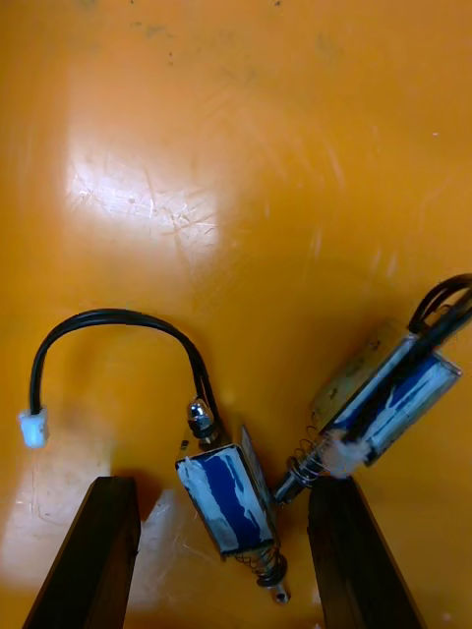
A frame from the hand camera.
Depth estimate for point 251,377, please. 10.0cm from the camera.
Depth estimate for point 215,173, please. 9.3cm from the camera.
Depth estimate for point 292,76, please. 9.0cm from the camera.
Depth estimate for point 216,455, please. 8.6cm from the camera.
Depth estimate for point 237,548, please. 9.1cm from the camera.
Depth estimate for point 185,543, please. 10.6cm from the camera.
